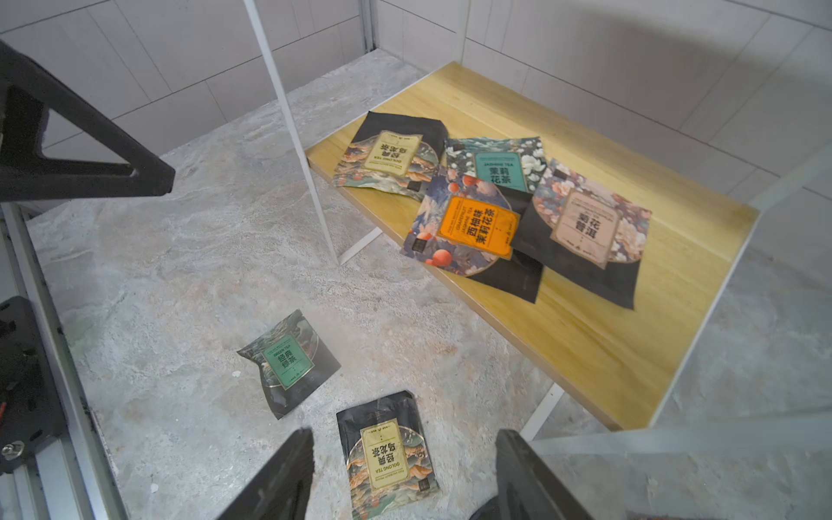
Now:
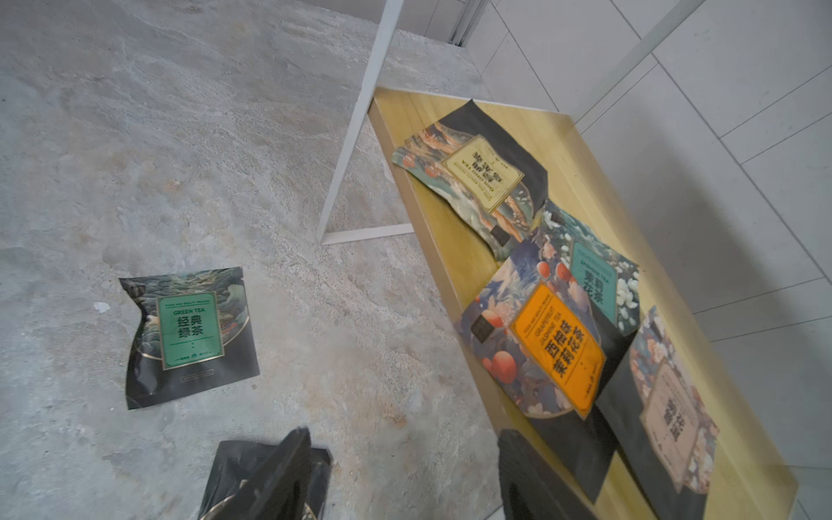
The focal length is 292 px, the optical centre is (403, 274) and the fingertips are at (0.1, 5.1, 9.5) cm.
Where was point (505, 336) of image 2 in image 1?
[436, 241]
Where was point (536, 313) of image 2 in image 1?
[453, 216]
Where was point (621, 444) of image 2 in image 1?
[539, 260]
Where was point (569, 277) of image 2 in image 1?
[475, 181]
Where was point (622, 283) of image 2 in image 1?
[526, 158]
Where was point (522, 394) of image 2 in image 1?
[459, 266]
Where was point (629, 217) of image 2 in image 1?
[535, 103]
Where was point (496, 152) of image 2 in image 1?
[398, 133]
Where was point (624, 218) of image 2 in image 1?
[528, 107]
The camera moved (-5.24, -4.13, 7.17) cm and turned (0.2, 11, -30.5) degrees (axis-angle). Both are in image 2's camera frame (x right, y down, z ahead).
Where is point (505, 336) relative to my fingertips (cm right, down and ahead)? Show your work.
Match in image 1: (436, 241)
Lens distortion: small
Corrected for the turn = (436, 241) rotated by (-0.2, -11, 30.5) degrees = (394, 249)
Shift in x = 394 − 505 = -111 px
Pixels from centre = 394 − 403 = -9 px
Depth = (focal length × move right − pixels from centre × move ahead) / shift = (292 × (-5.24) − (-9) × 7.17) / (-111) = (-1530.08 − (-64.53)) / (-111) = -1465.55 / (-111) = 13.2 cm
Right of the camera ≈ 4.6 cm
Down from the camera ≈ 2.6 cm
Offset = (right, down, depth) − fingertips = (4.6, 2.6, 13.2) − (0.1, 5.1, 9.5) = (4.5, -2.5, 3.7) cm
Is that point where the fingertips would close? no
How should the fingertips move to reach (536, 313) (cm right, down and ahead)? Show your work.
Match in image 1: (453, 216)
Lens distortion: small
Corrected for the turn = (453, 216) rotated by (-0.2, -11, 30.5) degrees = (421, 237)
Shift in x = 421 − 536 = -115 px
Pixels from centre = 421 − 403 = 18 px
Depth = (focal length × move right − pixels from centre × move ahead) / shift = (292 × (-5.24) − 18 × 7.17) / (-115) = (-1530.08 − 129.06) / (-115) = -1659.14 / (-115) = 14.4 cm
Right of the camera = (x − centre x) × depth / focal length = (536 − 403) × 14.4 / 292 = 6.6 cm
Down from the camera = (y − centre y) × depth / focal length = (313 − 274) × 14.4 / 292 = 1.9 cm
Offset = (right, down, depth) − fingertips = (6.6, 1.9, 14.4) − (0.1, 5.1, 9.5) = (6.5, -3.2, 4.9) cm
Is that point where the fingertips would close? no
